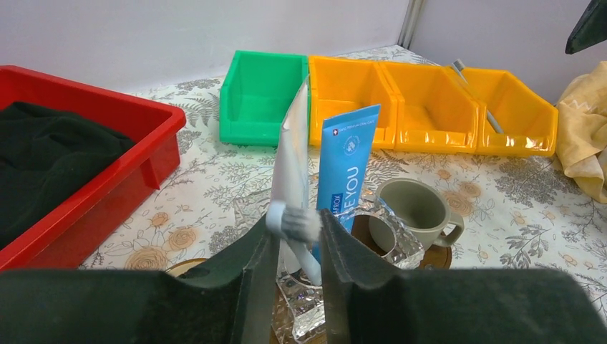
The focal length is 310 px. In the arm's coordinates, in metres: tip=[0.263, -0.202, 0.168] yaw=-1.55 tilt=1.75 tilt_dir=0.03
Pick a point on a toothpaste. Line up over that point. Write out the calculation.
Toothpaste: pixel (348, 129)
Spot straight below the gripper: (294, 275)
Gap right in the picture ~ 0.027 m
Gap up in the picture ~ 0.058 m
Picture right, in the arm's axes = (cos(yaw), sin(yaw)) = (cos(-1.55), sin(-1.55)) = (0.021, -1.000)
Picture up, in the arm's axes = (-sin(yaw), cos(yaw)) = (1.000, 0.021)
Move = gap right * picture right + gap up * picture up = 0.027 * (0.021, -1.000) + 0.058 * (1.000, 0.021) = (0.059, -0.026) m
Goal = tip + move = (0.263, -0.202) + (0.059, -0.026) = (0.322, -0.228) m
Length of the move = sqrt(0.059**2 + (-0.026)**2) = 0.064 m
Lined up before the move (within 0.02 m)? 0.064 >= 0.02, so no
